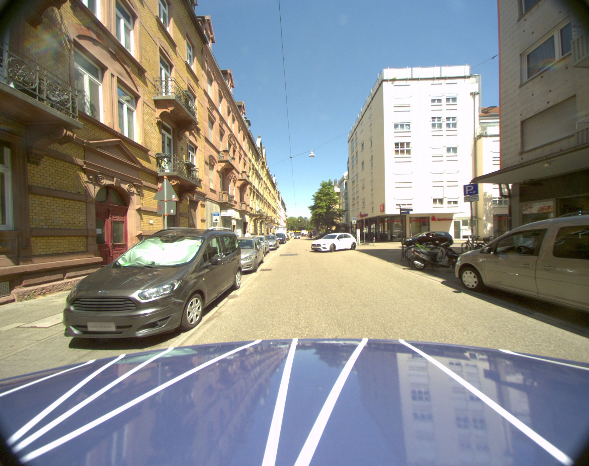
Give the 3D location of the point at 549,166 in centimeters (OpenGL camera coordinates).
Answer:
(813, 218, -663)

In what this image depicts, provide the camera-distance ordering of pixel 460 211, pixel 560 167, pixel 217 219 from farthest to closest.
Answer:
pixel 460 211
pixel 217 219
pixel 560 167

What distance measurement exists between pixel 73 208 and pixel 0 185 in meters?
1.54

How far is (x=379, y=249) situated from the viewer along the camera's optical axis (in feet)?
60.8

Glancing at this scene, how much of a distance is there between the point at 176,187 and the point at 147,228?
3.03 m

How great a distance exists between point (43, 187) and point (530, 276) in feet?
37.1

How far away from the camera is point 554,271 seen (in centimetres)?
358

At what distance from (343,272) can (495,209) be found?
86.8ft

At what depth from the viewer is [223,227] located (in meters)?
18.2

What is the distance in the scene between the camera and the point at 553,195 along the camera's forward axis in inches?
310

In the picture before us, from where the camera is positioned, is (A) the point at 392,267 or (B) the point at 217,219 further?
(B) the point at 217,219

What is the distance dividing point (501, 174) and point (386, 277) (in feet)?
19.0

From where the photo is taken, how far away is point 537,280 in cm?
376

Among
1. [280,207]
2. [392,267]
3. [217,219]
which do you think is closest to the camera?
[392,267]

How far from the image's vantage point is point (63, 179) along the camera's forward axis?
5906 mm

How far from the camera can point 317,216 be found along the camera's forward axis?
142ft

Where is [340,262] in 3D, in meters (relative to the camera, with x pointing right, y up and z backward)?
(2.39, -1.45, -10.91)

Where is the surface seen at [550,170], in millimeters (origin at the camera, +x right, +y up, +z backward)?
(8648, 2179, -7014)

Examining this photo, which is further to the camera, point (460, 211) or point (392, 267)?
point (460, 211)

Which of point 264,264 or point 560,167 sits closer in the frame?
point 560,167

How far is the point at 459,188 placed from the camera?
22.0 meters

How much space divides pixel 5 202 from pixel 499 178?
15205mm

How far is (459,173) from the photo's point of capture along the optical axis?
2201cm
